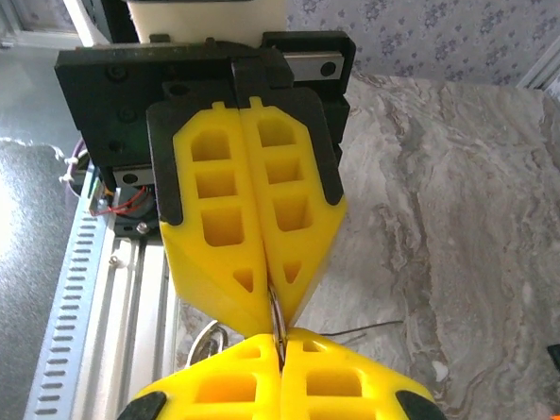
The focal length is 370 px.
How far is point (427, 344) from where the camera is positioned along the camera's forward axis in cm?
42.7

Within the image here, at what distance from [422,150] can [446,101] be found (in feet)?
0.51

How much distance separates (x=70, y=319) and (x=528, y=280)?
1.864 feet

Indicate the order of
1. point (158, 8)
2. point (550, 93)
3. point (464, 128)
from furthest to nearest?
point (550, 93), point (464, 128), point (158, 8)

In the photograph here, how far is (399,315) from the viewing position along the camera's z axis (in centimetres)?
44.1

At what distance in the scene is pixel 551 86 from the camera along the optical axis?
0.79 metres

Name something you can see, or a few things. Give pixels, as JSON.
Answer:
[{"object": "keyring", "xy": [278, 314]}]

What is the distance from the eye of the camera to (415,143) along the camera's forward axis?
2.004 feet

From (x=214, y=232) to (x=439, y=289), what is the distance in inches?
17.37

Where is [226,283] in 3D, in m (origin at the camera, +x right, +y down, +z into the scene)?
(-0.013, 0.018, 0.089)

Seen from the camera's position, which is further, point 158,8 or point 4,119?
point 4,119

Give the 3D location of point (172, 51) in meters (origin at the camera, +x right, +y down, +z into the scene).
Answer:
(-0.033, -0.049, 0.114)

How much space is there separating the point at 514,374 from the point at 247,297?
0.47 metres

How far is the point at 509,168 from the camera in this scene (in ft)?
2.02

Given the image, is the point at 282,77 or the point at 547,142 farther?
the point at 547,142

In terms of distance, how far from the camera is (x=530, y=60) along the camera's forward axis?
30.66 inches

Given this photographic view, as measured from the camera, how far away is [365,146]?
1.929 feet

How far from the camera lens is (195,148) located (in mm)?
101
